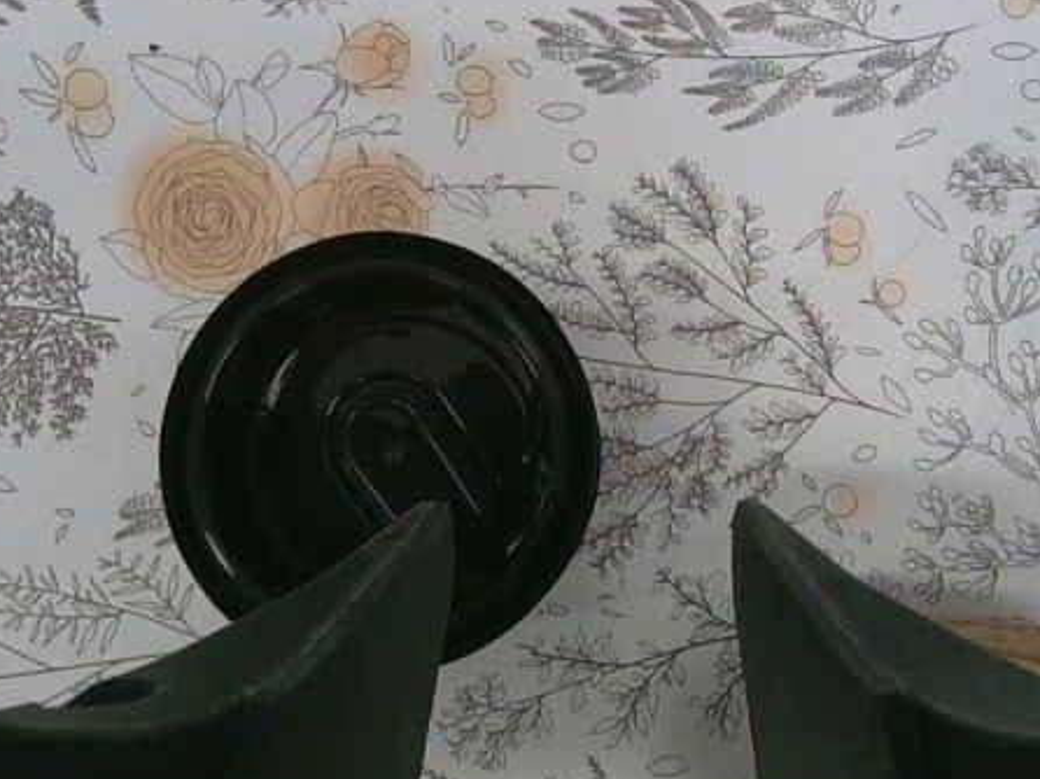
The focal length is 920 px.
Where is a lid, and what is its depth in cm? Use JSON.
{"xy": [381, 374], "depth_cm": 20.7}
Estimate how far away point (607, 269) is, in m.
0.232
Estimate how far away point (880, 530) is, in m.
0.237
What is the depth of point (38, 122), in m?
0.227
